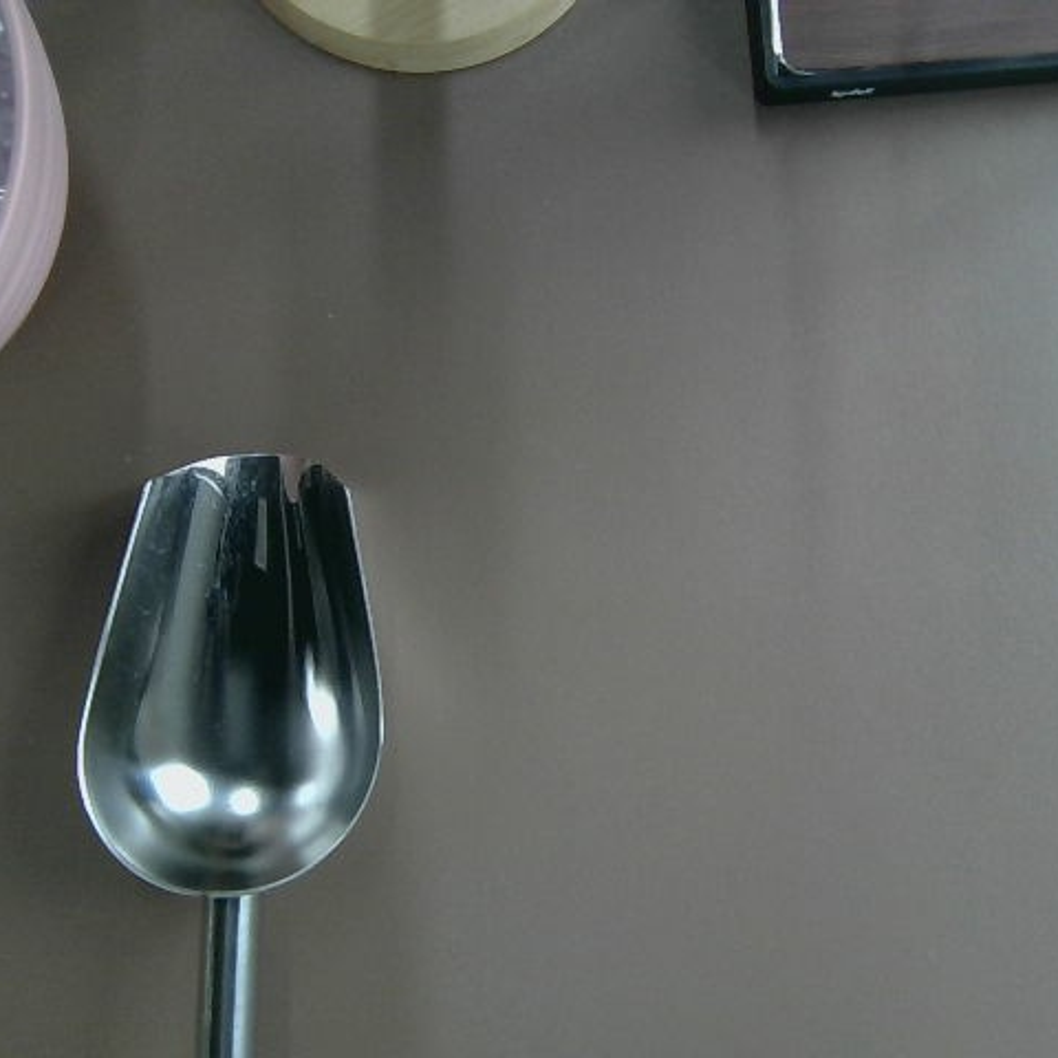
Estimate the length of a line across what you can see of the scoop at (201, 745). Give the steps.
Physical size ≈ 9.6 cm
Endpoints: (84, 718), (371, 786)
Size in the image = sqrt((371 - 84)^2 + (786 - 718)^2) = 295 px
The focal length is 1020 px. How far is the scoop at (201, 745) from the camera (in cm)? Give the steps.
Depth = focal length * physical size / size in the image = 1020 * 9.6 / 295 = 33.2 cm
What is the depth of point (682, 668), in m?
0.379
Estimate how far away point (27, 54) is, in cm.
27.5
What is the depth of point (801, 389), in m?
0.381
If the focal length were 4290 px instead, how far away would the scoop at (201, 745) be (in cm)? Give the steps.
Depth = focal length * physical size / size in the image = 4290 * 9.6 / 295 = 139.6 cm
